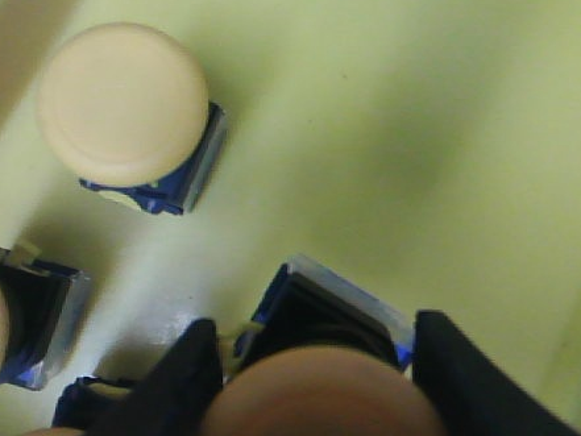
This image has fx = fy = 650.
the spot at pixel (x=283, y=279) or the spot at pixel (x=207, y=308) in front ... the spot at pixel (x=283, y=279)
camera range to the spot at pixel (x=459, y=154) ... 23.0 cm
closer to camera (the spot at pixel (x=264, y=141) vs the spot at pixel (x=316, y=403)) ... the spot at pixel (x=316, y=403)
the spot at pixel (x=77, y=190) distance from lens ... 22.3 cm
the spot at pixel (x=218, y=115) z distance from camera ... 20.0 cm
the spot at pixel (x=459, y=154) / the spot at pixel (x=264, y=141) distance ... 7.0 cm
